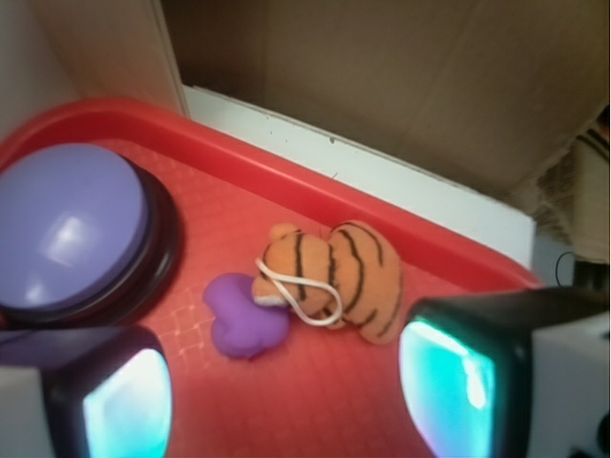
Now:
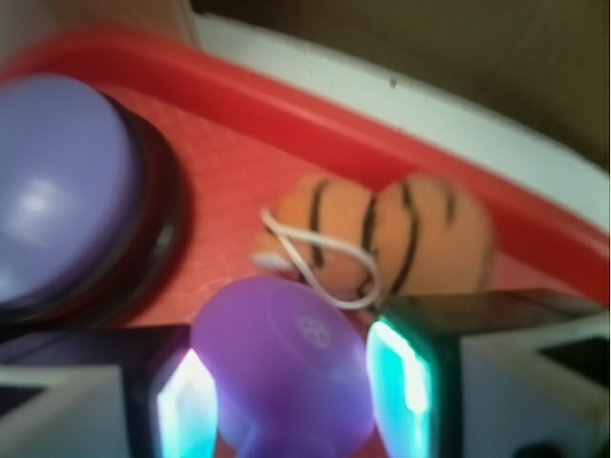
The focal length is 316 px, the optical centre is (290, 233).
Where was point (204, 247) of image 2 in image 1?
[190, 260]
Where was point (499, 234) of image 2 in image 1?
[402, 249]
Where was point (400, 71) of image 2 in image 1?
[337, 132]
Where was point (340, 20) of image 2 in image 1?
[293, 93]
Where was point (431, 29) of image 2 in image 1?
[358, 101]
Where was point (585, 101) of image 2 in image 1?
[476, 151]
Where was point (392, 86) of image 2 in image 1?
[332, 141]
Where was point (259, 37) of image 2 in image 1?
[233, 104]
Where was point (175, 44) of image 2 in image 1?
[170, 113]
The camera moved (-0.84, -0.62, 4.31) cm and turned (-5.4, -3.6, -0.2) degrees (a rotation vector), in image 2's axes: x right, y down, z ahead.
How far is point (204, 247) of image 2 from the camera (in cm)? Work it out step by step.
Same point in image 1: (190, 260)
Lens distortion: small
Corrected for the turn = (190, 260) rotated by (5.4, 3.6, 0.2) degrees = (212, 230)
Parallax in y = 230 - 247 = -17 px
Pixels from centre = 230 - 233 = -3 px
Depth = (focal length · move down - pixels from centre · move ahead) / parallax = (316 · (-0.62) - (-3) · 4.31) / (-17) = (-195.92 - (-12.93)) / (-17) = -182.99 / (-17) = 10.8 cm
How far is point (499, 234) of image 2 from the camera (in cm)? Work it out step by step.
Same point in image 1: (402, 249)
Lens distortion: too large to triangulate
Depth ≈ 10.5 cm
